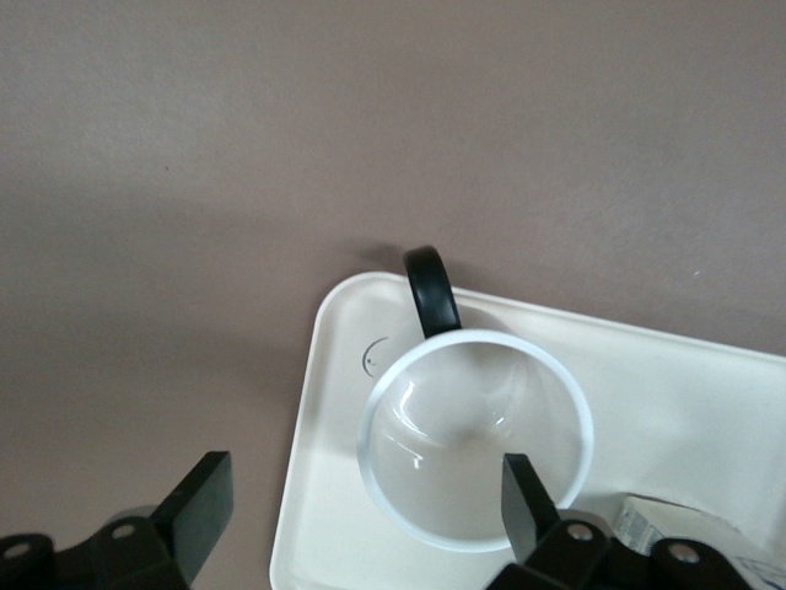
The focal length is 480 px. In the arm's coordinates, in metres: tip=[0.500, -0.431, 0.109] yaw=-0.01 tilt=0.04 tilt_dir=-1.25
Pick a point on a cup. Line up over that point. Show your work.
Cup: pixel (472, 443)
Going straight down, the gripper lands at: (371, 436)
Error right in the picture ≈ 0.055 m
Error up in the picture ≈ -0.036 m
Picture right, in the arm's axes = (cos(yaw), sin(yaw)) = (cos(-0.01), sin(-0.01)) = (1.000, -0.010)
Picture up, in the arm's axes = (-sin(yaw), cos(yaw)) = (0.010, 1.000)
Move = error right × picture right + error up × picture up = 0.055 × (1.000, -0.010) + (-0.036) × (0.010, 1.000) = (0.055, -0.037) m
Target = tip + move = (0.500, -0.431) + (0.055, -0.037) = (0.555, -0.468) m
Distance to move = √(0.055² + (-0.037)²) = 0.066 m
Lined up to begin with (within 0.02 m)? 0.066 ≥ 0.02, so no
